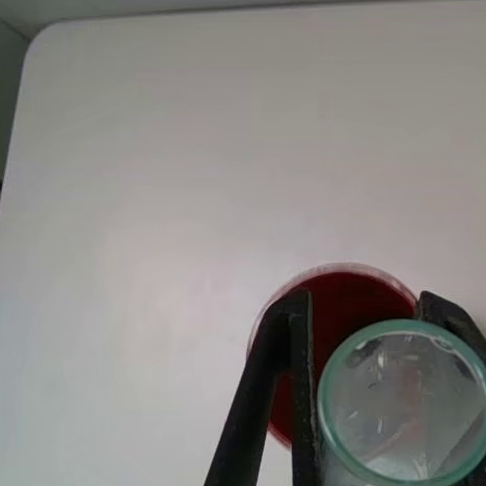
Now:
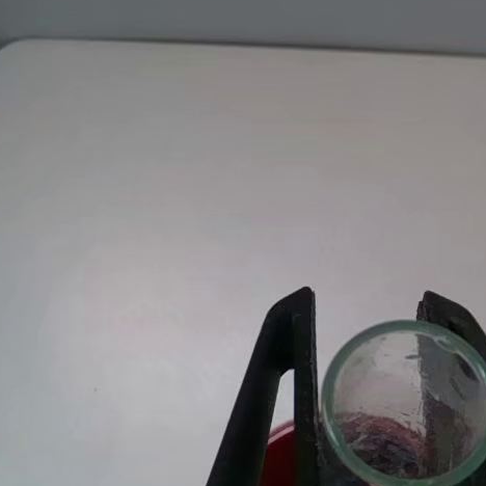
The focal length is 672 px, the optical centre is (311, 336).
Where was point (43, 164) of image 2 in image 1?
[84, 123]
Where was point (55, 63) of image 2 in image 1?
[85, 38]
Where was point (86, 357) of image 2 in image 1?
[136, 274]
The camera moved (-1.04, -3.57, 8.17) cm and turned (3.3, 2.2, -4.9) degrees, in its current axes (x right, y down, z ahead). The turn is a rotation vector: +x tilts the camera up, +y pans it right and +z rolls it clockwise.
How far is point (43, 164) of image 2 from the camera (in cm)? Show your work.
In image 1: (84, 123)
Lens distortion: small
Corrected for the turn = (84, 123) rotated by (-3.3, -2.2, 4.9) degrees = (77, 143)
Disparity in x = 77 − 43 = 34 px
Pixels from centre = 77 − 311 = -234 px
Depth = (focal length × move right − pixels from centre × move ahead) ÷ disparity = (672 × (-1.04) − (-234) × 8.17) ÷ 34 = (-698.88 − (-1911.78)) ÷ 34 = 1212.9 ÷ 34 = 35.7 cm
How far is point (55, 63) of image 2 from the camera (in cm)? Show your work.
In image 1: (85, 38)
Lens distortion: small
Corrected for the turn = (85, 38) rotated by (-3.3, -2.2, 4.9) degrees = (86, 61)
Disparity in x = 86 − 55 = 31 px
Pixels from centre = 86 − 311 = -225 px
Depth = (focal length × move right − pixels from centre × move ahead) ÷ disparity = (672 × (-1.04) − (-225) × 8.17) ÷ 31 = (-698.88 − (-1838.25)) ÷ 31 = 1139.37 ÷ 31 = 36.8 cm
